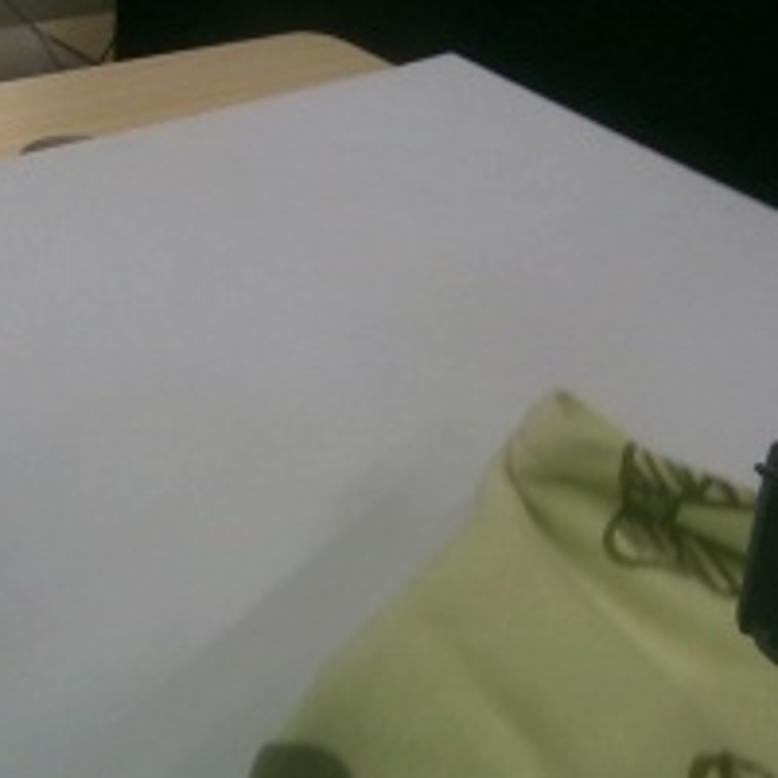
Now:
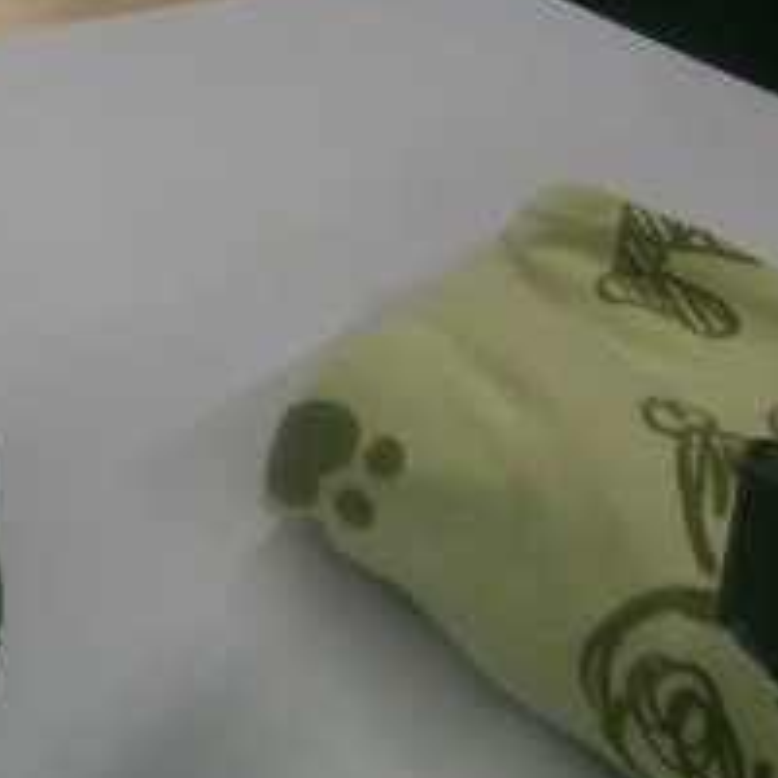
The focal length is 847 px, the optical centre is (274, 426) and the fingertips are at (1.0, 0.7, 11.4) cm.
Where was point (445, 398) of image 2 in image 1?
[454, 748]
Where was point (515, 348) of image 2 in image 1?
[534, 676]
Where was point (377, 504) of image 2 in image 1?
out of view
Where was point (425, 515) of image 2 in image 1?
out of view
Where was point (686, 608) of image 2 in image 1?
out of view
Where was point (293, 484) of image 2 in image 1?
out of view
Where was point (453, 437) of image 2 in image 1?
out of view
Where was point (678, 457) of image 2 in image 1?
out of view
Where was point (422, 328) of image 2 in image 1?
[422, 634]
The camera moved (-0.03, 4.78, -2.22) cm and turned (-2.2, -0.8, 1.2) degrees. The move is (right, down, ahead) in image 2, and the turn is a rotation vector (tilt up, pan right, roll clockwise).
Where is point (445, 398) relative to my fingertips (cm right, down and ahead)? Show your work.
Same point in image 1: (454, 748)
Lens distortion: small
With the camera's turn undone = (454, 748) rotated by (2.2, 0.8, -1.2) degrees = (470, 708)
Shift in y = 708 - 398 = 310 px
Pixels from centre = 708 - 426 = 282 px
Depth = (focal length * move down - pixels from centre * move ahead) / shift = (847 * 4.78 - 282 * (-2.22)) / 310 = (4048.66 - (-626.04)) / 310 = 4674.7 / 310 = 15.1 cm
Right of the camera = (x - centre x) * depth / focal length = (445 - 274) * 15.1 / 847 = 3.0 cm
Down from the camera = (y - centre y) * depth / focal length = (398 - 426) * 15.1 / 847 = -0.5 cm
Offset = (right, down, depth) - fingertips = (3.0, -0.5, 15.1) - (1.0, 0.7, 11.4) = (2.0, -1.2, 3.7) cm
Between the fingers? no
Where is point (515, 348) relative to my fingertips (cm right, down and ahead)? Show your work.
Same point in image 1: (534, 676)
Lens distortion: small
With the camera's turn undone = (534, 676) rotated by (2.2, 0.8, -1.2) degrees = (549, 636)
Shift in y = 636 - 348 = 288 px
Pixels from centre = 636 - 426 = 210 px
Depth = (focal length * move down - pixels from centre * move ahead) / shift = (847 * 4.78 - 210 * (-2.22)) / 288 = (4048.66 - (-466.2)) / 288 = 4514.86 / 288 = 15.7 cm
Right of the camera = (x - centre x) * depth / focal length = (515 - 274) * 15.7 / 847 = 4.5 cm
Down from the camera = (y - centre y) * depth / focal length = (348 - 426) * 15.7 / 847 = -1.4 cm
Offset = (right, down, depth) - fingertips = (4.5, -1.4, 15.7) - (1.0, 0.7, 11.4) = (3.5, -2.1, 4.3) cm
Between the fingers? no
